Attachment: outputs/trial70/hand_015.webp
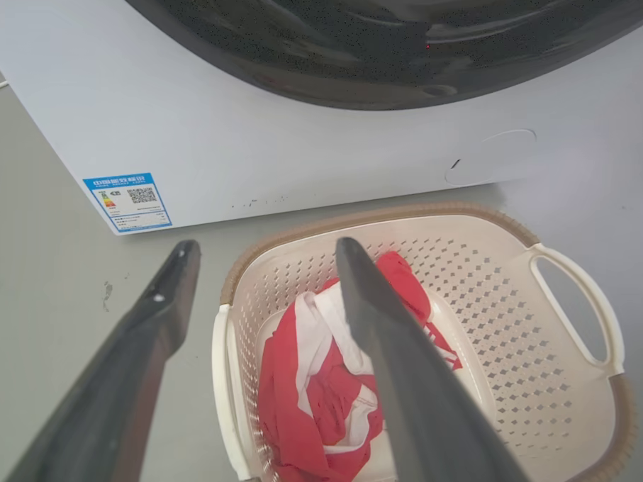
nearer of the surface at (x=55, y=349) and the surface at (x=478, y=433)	The surface at (x=478, y=433).
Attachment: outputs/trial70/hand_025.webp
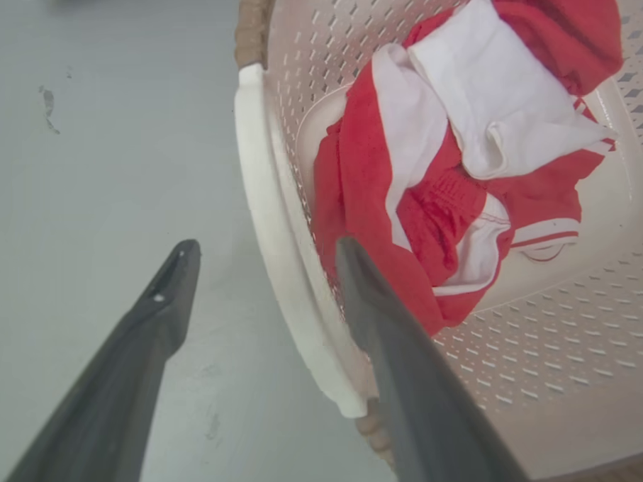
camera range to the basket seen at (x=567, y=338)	23.1 cm.
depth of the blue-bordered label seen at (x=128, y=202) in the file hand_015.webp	36.9 cm.
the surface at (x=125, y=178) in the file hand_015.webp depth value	33.7 cm.
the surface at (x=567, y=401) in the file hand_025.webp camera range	17.9 cm.
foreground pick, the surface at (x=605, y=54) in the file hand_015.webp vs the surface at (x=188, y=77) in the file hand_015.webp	The surface at (x=188, y=77) in the file hand_015.webp.
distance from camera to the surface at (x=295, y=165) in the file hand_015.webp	39.2 cm.
